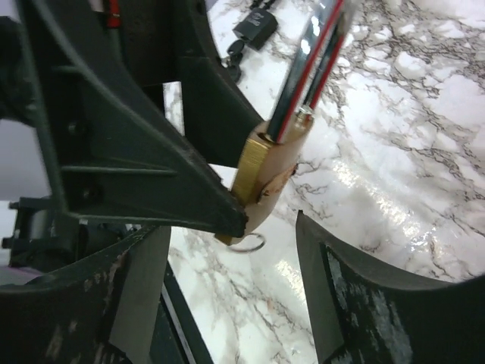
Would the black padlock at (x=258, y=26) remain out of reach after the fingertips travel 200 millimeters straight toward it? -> Yes.
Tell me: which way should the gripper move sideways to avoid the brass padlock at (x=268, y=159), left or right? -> Left.
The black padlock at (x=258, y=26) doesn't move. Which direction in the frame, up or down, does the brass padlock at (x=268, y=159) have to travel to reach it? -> Up.
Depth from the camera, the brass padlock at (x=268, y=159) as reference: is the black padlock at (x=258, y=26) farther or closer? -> Farther.
